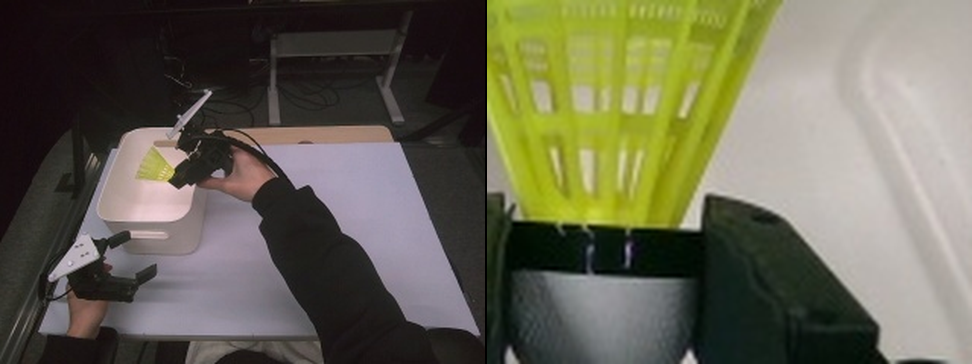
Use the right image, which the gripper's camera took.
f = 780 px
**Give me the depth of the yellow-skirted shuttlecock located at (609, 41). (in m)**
0.086m

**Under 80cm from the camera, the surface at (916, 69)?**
yes

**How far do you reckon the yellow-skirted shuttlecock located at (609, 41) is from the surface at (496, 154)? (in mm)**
246mm

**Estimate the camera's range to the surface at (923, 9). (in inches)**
13.5in

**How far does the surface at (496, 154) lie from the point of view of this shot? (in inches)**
12.5in

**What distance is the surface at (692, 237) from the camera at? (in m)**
0.096m

